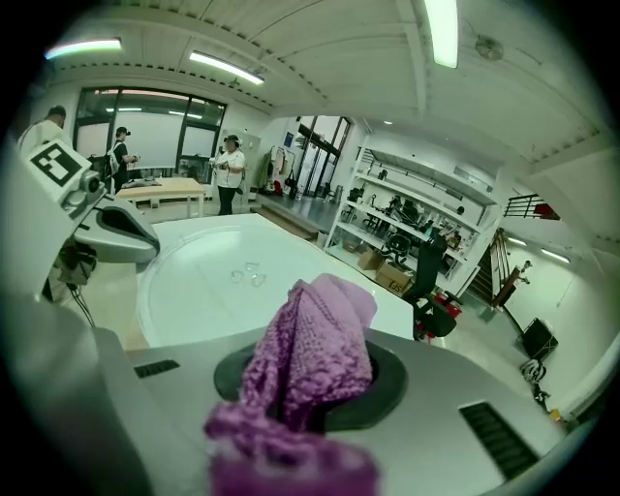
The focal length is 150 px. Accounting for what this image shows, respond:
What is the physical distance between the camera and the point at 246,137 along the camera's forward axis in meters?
2.800

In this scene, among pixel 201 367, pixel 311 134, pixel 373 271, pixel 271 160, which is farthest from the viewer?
pixel 311 134

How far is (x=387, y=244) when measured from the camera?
185.0cm

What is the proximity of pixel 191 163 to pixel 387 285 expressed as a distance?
4.846 meters

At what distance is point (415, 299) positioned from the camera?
125.8cm

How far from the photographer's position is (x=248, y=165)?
10.697 feet

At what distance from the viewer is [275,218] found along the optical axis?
10.215 feet

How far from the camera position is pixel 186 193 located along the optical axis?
124.6 cm

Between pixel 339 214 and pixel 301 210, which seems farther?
pixel 301 210

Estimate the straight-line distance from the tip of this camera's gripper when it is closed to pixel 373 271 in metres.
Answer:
2.207

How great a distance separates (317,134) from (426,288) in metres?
6.212

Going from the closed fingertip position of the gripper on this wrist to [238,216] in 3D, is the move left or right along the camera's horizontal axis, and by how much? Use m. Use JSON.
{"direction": "left", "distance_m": 0.190}

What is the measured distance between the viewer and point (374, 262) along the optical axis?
2028 millimetres

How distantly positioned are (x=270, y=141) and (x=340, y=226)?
359.3 centimetres

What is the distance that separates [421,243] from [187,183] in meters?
2.783

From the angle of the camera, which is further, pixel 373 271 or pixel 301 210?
pixel 301 210

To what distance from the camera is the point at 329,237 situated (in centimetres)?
233.5

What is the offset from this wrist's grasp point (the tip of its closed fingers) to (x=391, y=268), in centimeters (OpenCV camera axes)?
(101.9, 19.1, 165.2)

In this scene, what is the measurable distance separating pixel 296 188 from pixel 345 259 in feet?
12.411

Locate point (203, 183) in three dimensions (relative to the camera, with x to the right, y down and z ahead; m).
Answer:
(-2.941, -1.782, 3.165)

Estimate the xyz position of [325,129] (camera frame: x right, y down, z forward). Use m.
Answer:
(0.502, -5.033, 5.050)

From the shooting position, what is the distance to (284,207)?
3.805 m

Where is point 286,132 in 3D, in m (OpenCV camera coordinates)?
(-0.860, -3.673, 3.781)

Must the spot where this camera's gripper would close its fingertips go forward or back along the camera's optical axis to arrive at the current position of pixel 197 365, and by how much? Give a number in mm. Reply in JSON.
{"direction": "back", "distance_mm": 37}

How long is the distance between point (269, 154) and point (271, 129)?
30.85 inches

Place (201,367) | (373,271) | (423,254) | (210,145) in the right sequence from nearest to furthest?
(201,367) < (423,254) < (373,271) < (210,145)

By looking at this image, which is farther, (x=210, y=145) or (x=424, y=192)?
(x=424, y=192)
